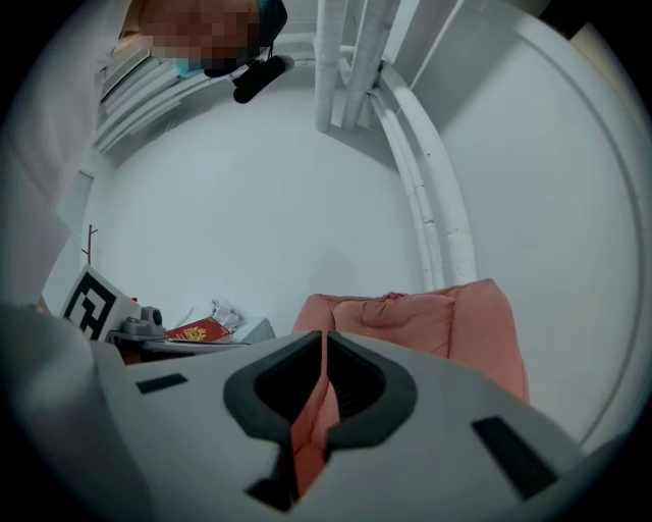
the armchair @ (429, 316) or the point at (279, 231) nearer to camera the armchair @ (429, 316)
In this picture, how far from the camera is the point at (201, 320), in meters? 0.471 m
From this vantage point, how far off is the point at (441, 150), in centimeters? 41.4 cm
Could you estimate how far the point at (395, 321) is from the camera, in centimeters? 37.8 cm
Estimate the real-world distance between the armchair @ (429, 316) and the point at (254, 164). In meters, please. 1.236 m
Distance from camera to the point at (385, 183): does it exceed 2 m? nope
